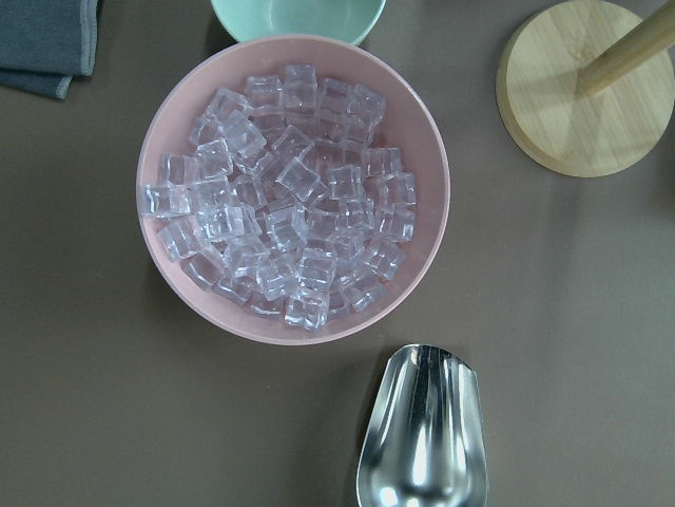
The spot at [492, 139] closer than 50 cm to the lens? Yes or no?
Yes.

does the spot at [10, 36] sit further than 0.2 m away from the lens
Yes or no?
Yes.

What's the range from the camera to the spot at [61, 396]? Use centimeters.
About 39.4 cm from the camera.

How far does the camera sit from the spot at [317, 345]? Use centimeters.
About 40.2 cm.

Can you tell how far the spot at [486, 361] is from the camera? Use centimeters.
40.5 cm, roughly.

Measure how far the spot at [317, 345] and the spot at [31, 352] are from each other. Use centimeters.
About 23.3 cm apart.

